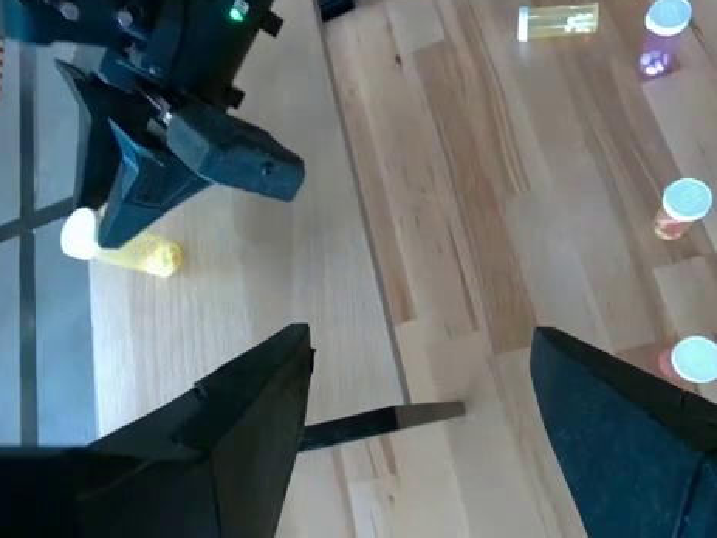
Operator: the move, not forward, that aims the claw at the pink bottle at (669, 13), in cm?
Robot: Right: 18.4 cm, up: 10.0 cm.
Operator: the move, not forward, that aims the claw at the white cap at (697, 354), in cm?
Robot: Right: 17.0 cm, down: 9.3 cm.
Operator: Left/right offset of the pale round cap at (686, 202) with respect to the end effector, in cm?
Robot: Right: 17.6 cm.
Operator: What forward distance along the approach axis separates the fingertips from the yellow bottle at (150, 253), in cm?
Robot: 18.6 cm.
